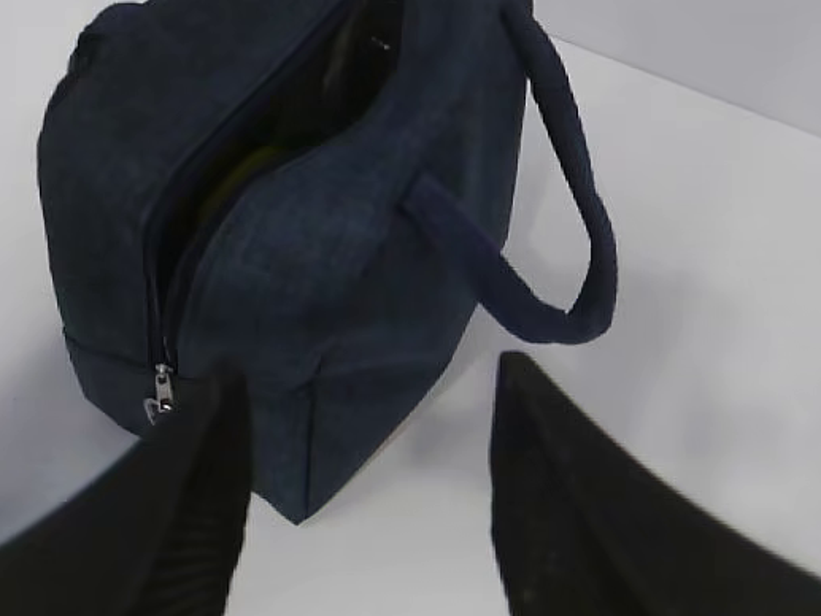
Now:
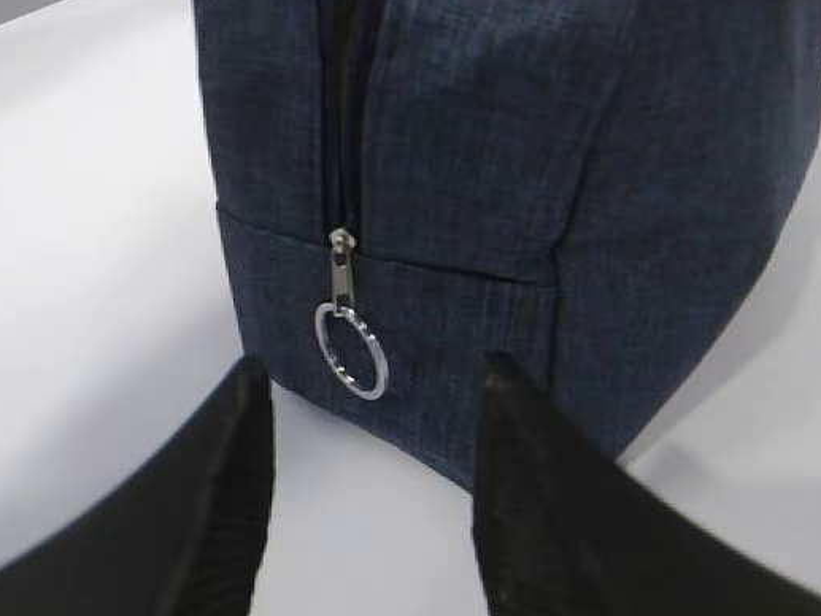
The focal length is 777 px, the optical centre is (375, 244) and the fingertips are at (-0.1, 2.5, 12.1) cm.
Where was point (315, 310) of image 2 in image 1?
[143, 400]
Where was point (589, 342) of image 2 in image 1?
[334, 422]
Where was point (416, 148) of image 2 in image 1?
[219, 338]
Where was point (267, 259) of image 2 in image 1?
[106, 370]
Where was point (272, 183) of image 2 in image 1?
[110, 332]
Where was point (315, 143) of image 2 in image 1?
[143, 318]
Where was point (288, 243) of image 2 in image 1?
[122, 364]
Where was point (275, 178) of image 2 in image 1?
[112, 330]
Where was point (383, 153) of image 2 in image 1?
[193, 341]
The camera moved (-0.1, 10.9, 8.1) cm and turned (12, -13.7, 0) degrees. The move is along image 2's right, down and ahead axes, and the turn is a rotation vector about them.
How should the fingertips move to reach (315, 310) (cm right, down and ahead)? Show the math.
In image 1: (143, 400)
Lens distortion: small
With the camera's turn undone = (143, 400) rotated by (-12, 13.7, 0) degrees = (327, 569)
Disparity in y = 569 - 310 = 259 px
Pixels from centre = 569 - 244 = 325 px
Depth = (focal length * move down - pixels from centre * move ahead) / disparity = (777 * 10.9 - 325 * 8.1) / 259 = (8469.3 - 2632.5) / 259 = 5836.8 / 259 = 22.5 cm
Right of the camera = (x - centre x) * depth / focal length = (315 - 375) * 22.5 / 777 = -1.7 cm
Down from the camera = (y - centre y) * depth / focal length = (310 - 244) * 22.5 / 777 = 1.9 cm
From the fingertips = (right, down, depth) - fingertips = (-1.7, 1.9, 22.5) - (-0.1, 2.5, 12.1) = (-1.6, -0.6, 10.4) cm
Would closing now pinch that exact spot? no
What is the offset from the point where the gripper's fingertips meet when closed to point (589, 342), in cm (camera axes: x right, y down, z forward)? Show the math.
In image 1: (334, 422)
Lens distortion: small
With the camera's turn undone = (334, 422) rotated by (-12, 13.7, 0) degrees = (526, 610)
Disparity in y = 610 - 342 = 268 px
Pixels from centre = 610 - 244 = 366 px
Depth = (focal length * move down - pixels from centre * move ahead) / disparity = (777 * 10.9 - 366 * 8.1) / 268 = (8469.3 - 2964.6) / 268 = 5504.7 / 268 = 20.5 cm
Right of the camera = (x - centre x) * depth / focal length = (589 - 375) * 20.5 / 777 = 5.6 cm
Down from the camera = (y - centre y) * depth / focal length = (342 - 244) * 20.5 / 777 = 2.6 cm
From the fingertips = (right, down, depth) - fingertips = (5.6, 2.6, 20.5) - (-0.1, 2.5, 12.1) = (5.7, 0.1, 8.4) cm
Would closing now pinch that exact spot? no
